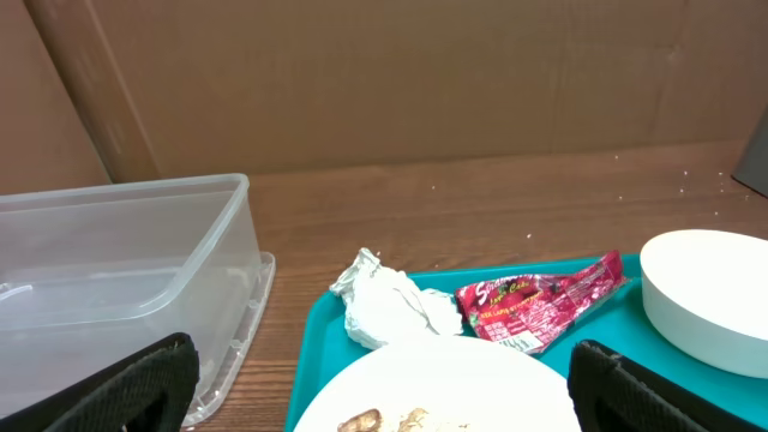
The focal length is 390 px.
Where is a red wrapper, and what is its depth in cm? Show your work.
Location: (521, 310)
Edge pixels: (471, 326), (612, 293)
Apparent size = √((612 - 471)² + (326 - 293)²) = 145 px
Real size ≈ 11.2 cm
Depth = focal length × real size / apparent size = 390 × 11.2 / 145 = 30.1 cm
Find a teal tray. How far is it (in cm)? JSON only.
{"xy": [617, 324], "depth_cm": 29.9}
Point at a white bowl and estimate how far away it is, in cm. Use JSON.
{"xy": [705, 265], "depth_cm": 27.6}
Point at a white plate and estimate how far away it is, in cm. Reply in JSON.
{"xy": [460, 377], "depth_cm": 25.6}
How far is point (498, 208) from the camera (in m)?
0.471
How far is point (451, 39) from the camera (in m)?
0.524
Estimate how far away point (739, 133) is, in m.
0.564
